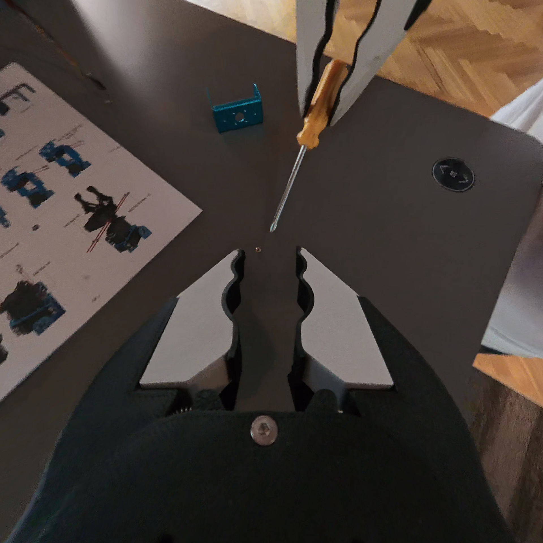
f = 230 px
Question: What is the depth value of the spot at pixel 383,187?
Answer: 7.6 in

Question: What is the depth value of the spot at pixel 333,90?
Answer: 6.9 in

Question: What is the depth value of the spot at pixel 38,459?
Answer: 5.5 in

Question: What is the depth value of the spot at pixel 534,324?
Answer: 9.9 in

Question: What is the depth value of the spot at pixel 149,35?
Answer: 10.1 in

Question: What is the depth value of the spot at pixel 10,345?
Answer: 6.2 in

